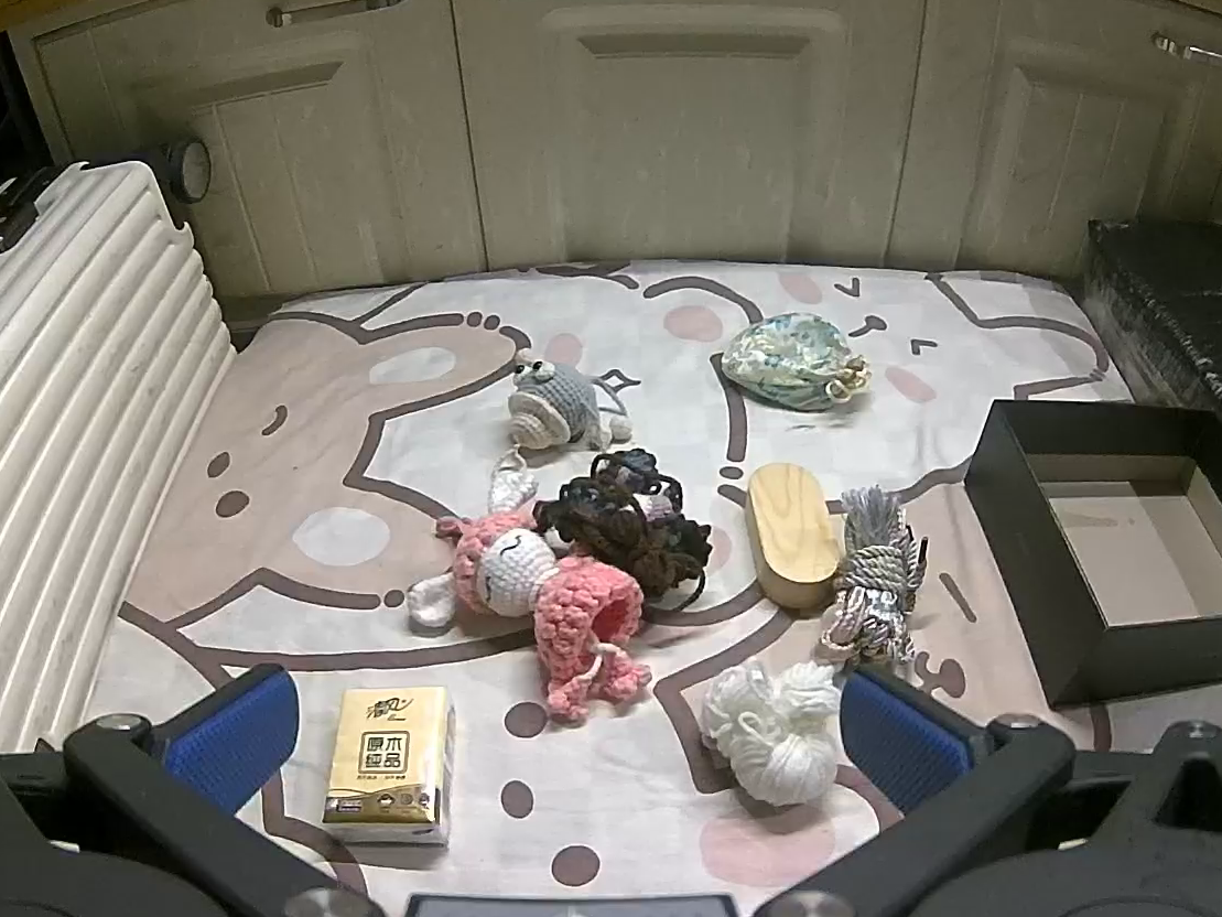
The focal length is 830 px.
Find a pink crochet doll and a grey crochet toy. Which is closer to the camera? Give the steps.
Pink crochet doll: pixel (585, 603), depth ≈ 39.1 cm
Grey crochet toy: pixel (555, 409), depth ≈ 51.4 cm
Comparison: 39.1 < 51.4
Closer to the camera: pink crochet doll
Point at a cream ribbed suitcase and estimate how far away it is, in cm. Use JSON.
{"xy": [29, 429], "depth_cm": 39.6}
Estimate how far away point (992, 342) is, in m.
0.610
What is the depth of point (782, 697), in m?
0.349
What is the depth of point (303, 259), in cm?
67.3
